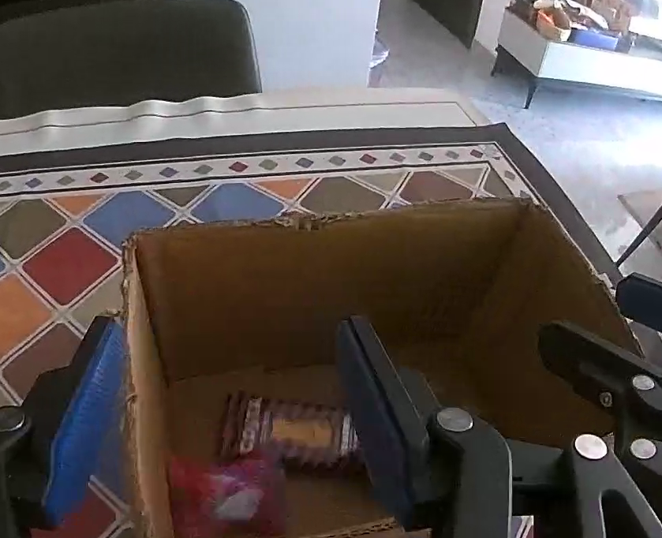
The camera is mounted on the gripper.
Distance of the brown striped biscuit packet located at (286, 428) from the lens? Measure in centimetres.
29.0
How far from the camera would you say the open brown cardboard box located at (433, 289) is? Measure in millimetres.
304
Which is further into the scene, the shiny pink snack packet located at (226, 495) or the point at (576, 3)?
point at (576, 3)
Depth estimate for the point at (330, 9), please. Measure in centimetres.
125.4
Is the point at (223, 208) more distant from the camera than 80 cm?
No.
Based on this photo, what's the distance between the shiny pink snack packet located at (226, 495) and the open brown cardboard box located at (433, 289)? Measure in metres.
0.174
